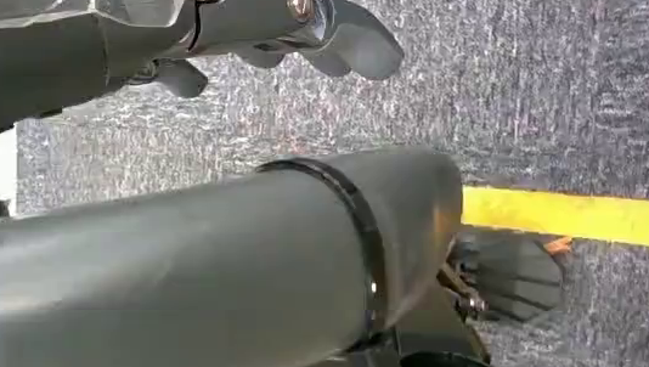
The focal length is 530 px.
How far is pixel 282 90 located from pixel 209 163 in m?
0.18

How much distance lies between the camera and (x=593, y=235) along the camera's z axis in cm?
57.7

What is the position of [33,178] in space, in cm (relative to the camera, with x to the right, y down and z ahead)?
(-64.3, -1.3, 110.0)

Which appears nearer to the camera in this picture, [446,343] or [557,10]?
[446,343]

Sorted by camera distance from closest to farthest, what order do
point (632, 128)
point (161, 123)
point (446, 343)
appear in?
point (446, 343) → point (632, 128) → point (161, 123)

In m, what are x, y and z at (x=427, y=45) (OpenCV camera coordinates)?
(0.121, -0.166, 0.657)

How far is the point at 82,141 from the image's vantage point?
3.305 ft

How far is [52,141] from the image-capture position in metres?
1.06

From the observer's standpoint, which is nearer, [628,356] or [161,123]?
[628,356]

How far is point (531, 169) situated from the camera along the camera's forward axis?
60.5cm

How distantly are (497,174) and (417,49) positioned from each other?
179mm

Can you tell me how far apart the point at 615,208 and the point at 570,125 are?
0.10m

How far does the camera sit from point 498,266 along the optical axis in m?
0.61

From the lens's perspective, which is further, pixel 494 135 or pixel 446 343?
pixel 494 135

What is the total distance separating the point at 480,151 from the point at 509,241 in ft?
0.35

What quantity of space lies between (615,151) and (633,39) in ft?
0.36

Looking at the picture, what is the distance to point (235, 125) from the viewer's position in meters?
0.81

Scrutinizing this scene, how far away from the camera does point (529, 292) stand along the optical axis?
0.60m

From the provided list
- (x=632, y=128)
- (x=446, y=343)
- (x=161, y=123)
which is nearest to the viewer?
(x=446, y=343)

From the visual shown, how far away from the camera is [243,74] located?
0.80 m

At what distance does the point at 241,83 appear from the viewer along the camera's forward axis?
80.1cm

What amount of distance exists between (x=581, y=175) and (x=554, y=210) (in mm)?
45

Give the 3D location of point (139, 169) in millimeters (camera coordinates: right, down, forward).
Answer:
(-336, -26, 926)
